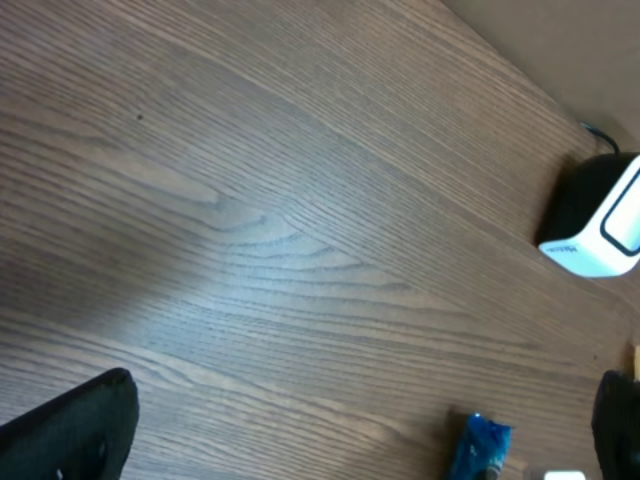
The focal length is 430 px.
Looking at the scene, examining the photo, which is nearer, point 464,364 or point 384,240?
point 384,240

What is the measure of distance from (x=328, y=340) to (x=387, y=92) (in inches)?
8.74

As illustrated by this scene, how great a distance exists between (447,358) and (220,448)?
0.218 metres

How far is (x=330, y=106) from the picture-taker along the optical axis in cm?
36.1

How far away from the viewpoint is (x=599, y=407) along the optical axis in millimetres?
87

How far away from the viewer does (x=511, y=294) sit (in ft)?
1.446

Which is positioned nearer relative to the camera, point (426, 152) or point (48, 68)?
point (48, 68)

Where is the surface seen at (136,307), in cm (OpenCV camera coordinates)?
(-12.6, 4.7, 31.3)

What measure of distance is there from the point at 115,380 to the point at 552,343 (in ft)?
1.619

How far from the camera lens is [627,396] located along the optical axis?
7.6 cm

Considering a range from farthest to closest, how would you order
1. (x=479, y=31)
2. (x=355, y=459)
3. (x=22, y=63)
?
(x=479, y=31) > (x=355, y=459) > (x=22, y=63)

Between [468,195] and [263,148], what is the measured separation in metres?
0.206

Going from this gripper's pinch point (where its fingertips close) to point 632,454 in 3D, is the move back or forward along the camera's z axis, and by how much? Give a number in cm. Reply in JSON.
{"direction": "back", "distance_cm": 2.0}

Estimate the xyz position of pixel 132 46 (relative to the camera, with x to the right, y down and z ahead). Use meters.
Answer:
(-0.127, -0.133, 0.307)

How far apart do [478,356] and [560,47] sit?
31.0 centimetres

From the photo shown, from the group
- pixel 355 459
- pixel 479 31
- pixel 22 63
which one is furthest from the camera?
pixel 479 31

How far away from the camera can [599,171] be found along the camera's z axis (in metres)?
0.411

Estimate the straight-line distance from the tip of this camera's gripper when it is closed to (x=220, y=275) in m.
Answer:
0.251

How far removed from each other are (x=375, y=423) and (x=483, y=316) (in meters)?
0.151

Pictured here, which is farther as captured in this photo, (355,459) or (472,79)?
(472,79)

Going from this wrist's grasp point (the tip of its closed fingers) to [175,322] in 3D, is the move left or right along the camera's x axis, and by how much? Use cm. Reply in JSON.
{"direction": "left", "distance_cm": 11.1}

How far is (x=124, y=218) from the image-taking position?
1.012 ft

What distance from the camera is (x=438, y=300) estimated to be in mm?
406

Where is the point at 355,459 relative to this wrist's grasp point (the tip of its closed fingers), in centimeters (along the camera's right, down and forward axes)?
(2.4, 16.0, 28.4)

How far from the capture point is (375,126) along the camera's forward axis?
377 mm

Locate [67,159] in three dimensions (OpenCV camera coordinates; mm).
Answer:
(-163, -52, 296)

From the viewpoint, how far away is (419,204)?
395mm
